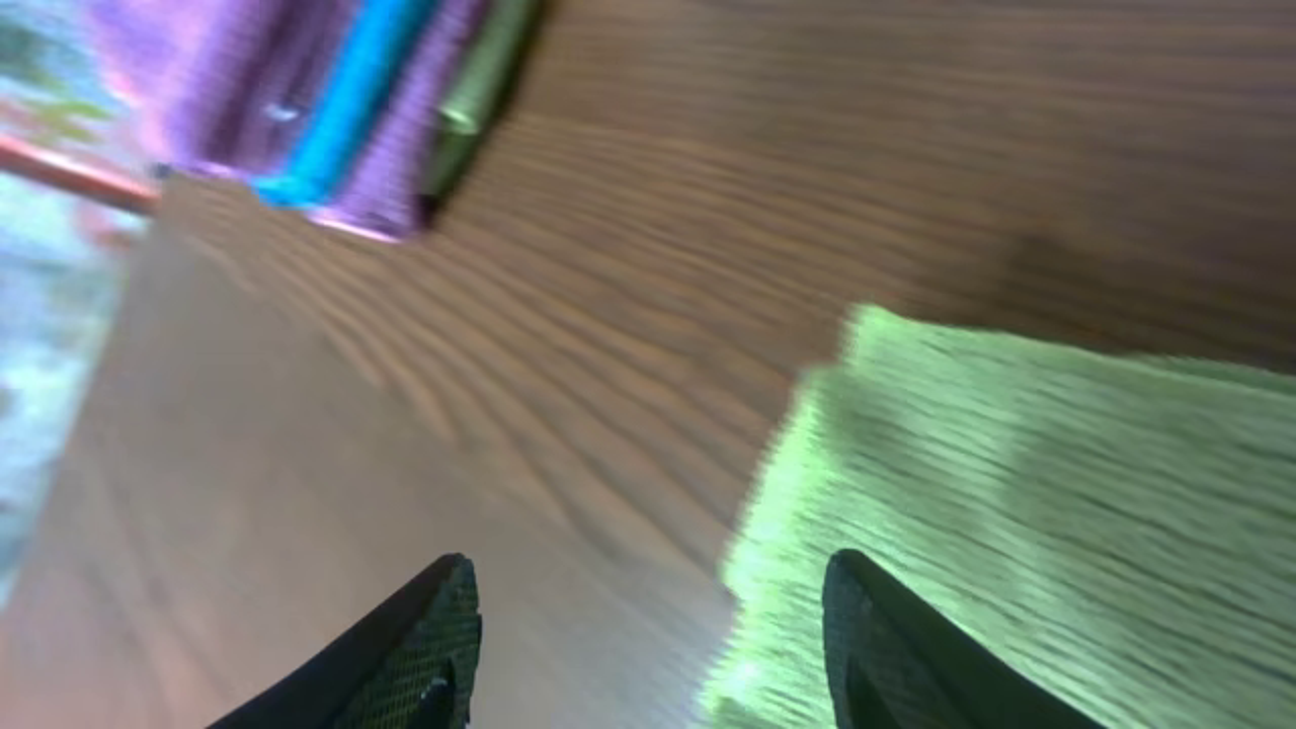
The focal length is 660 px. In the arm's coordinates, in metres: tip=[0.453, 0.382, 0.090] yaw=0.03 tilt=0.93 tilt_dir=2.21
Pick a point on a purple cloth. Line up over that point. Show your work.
Purple cloth: at (371, 209)
Where the gripper would land: (861, 585)
Gap right in the picture ~ -0.185 m
Gap up in the picture ~ 0.149 m
Picture right, in the arm's axes = (cos(yaw), sin(yaw)) = (cos(0.03), sin(0.03)) = (1.000, 0.030)
Picture up, in the arm's axes = (-sin(yaw), cos(yaw)) = (-0.030, 1.000)
Move = gap right * picture right + gap up * picture up = -0.185 * (1.000, 0.030) + 0.149 * (-0.030, 1.000) = (-0.189, 0.143) m
Goal = tip + move = (0.453, 0.382) + (-0.189, 0.143) = (0.264, 0.525) m
Distance to move = sqrt((-0.189)**2 + 0.143**2) = 0.237 m
Lined up before the move (within 0.02 m)? 0.237 >= 0.02, so no
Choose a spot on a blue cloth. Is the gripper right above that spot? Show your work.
Blue cloth: at (304, 185)
Where the gripper would land: (861, 585)
Gap right in the picture ~ -0.196 m
Gap up in the picture ~ 0.152 m
Picture right, in the arm's axes = (cos(yaw), sin(yaw)) = (cos(0.03), sin(0.03)) = (1.000, 0.030)
Picture up, in the arm's axes = (-sin(yaw), cos(yaw)) = (-0.030, 1.000)
Move = gap right * picture right + gap up * picture up = -0.196 * (1.000, 0.030) + 0.152 * (-0.030, 1.000) = (-0.201, 0.146) m
Goal = tip + move = (0.453, 0.382) + (-0.201, 0.146) = (0.252, 0.528) m
Distance to move = sqrt((-0.201)**2 + 0.146**2) = 0.248 m
Lined up (within 0.02 m)? 0.248 >= 0.02, so no
